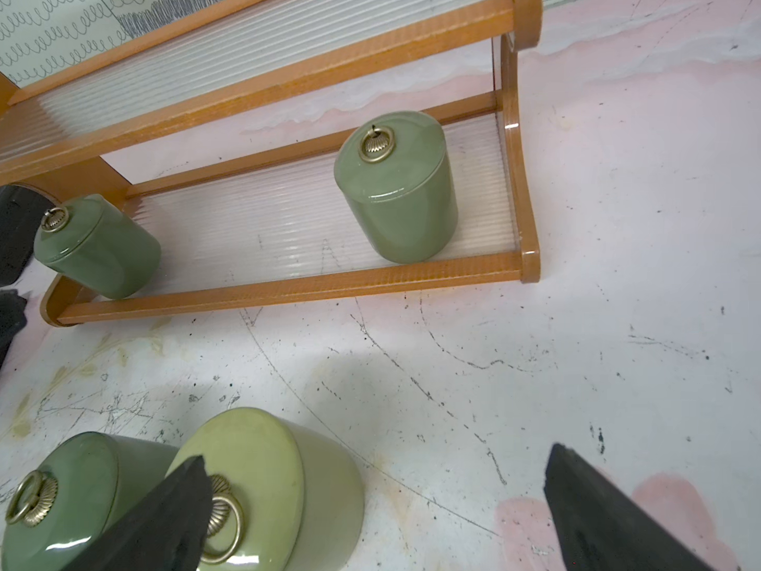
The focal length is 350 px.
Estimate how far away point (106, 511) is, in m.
0.191
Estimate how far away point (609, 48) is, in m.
0.343
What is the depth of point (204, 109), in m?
0.199
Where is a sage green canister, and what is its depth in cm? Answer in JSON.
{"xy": [392, 165], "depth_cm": 20.8}
